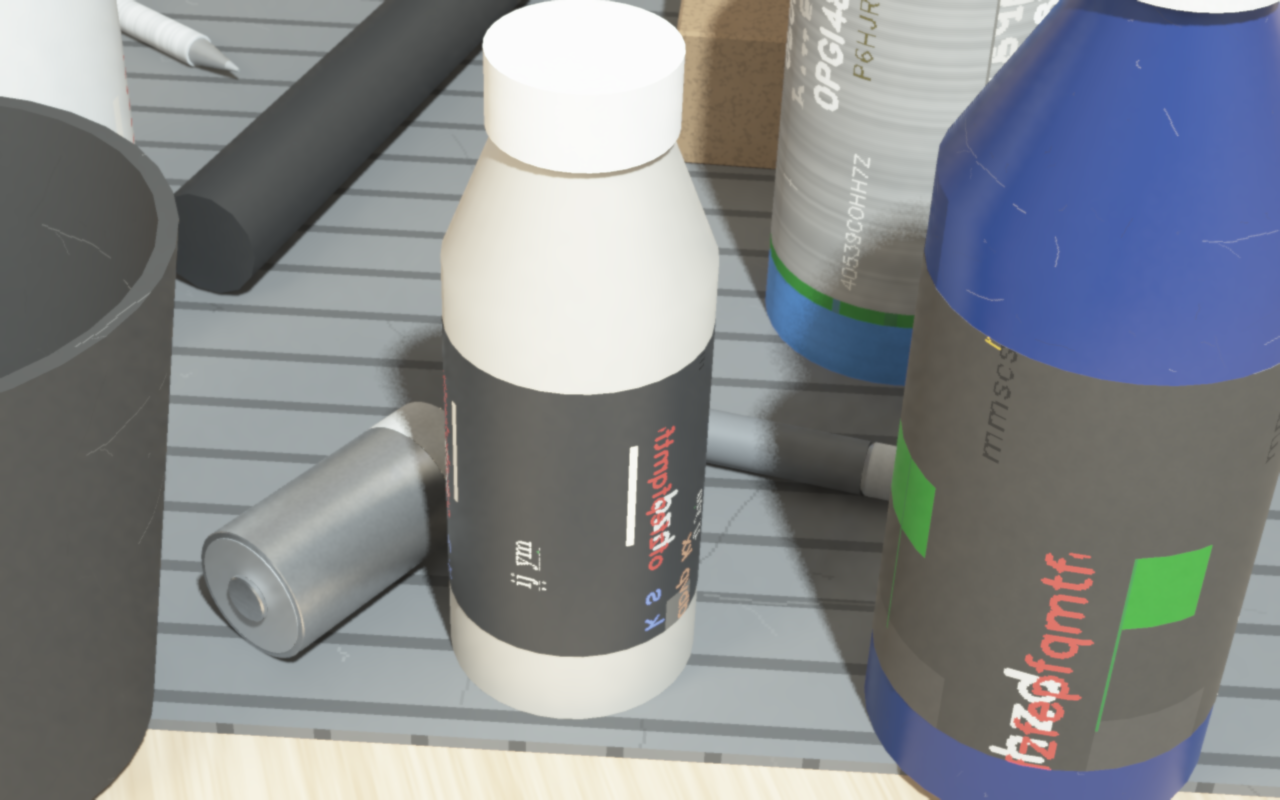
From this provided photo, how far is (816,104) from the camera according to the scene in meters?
0.422

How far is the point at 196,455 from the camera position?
423 millimetres

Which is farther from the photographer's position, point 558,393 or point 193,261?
point 193,261

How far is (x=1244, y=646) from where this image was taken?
1.275 feet

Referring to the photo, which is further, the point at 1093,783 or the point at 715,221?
the point at 715,221

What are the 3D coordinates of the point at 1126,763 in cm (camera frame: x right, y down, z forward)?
(7.9, 5.9, 34.3)

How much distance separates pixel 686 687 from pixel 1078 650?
78mm

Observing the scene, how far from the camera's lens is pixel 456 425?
343 millimetres

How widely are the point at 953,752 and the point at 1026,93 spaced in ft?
0.376

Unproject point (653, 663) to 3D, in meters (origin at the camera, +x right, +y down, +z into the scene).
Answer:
(0.002, 0.046, 0.367)

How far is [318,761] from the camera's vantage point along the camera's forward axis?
1.187ft

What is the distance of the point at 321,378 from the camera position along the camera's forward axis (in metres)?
0.444

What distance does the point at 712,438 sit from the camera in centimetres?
41.9

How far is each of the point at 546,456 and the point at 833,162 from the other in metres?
0.121

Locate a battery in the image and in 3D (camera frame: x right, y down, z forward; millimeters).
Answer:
(333, 534), at (-54, 24, 370)

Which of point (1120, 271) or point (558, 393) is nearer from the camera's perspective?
point (1120, 271)

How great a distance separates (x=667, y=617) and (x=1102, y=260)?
11.2cm

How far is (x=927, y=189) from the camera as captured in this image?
420 millimetres
